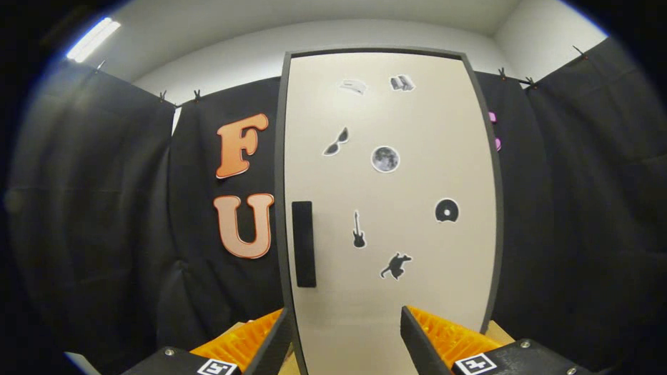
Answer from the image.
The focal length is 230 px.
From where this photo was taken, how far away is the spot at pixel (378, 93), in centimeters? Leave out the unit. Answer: 36.3
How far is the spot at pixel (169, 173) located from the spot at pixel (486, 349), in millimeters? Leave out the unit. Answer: 1379
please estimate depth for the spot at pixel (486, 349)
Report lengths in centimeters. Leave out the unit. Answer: 6.1
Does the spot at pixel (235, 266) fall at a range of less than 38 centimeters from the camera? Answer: No
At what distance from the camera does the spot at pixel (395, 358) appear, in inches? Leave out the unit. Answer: 11.7
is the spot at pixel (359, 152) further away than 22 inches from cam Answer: No
